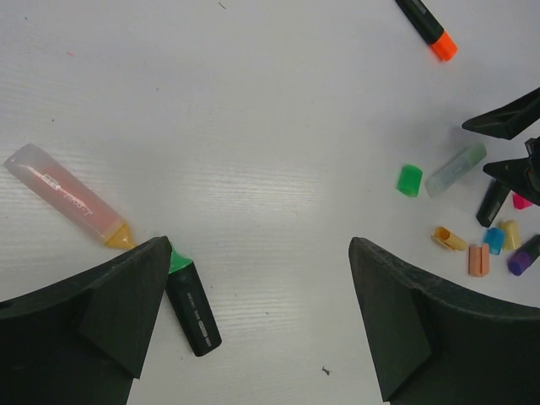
Prompt: The pastel orange highlighter near (30,164) — how far ahead of the fingertips along the approach axis?
Response: 7.7 cm

Prompt: Forward gap along the approach axis between gripper tips and the orange cap near (445,48)?
Response: 33.1 cm

Prompt: Need the left-right offset of the pastel orange highlighter near (30,164) wrt the fingertips.
Response: 15.3 cm left

Prompt: lateral delta fingertips to the orange cap near (445,48)
Response: 22.4 cm right

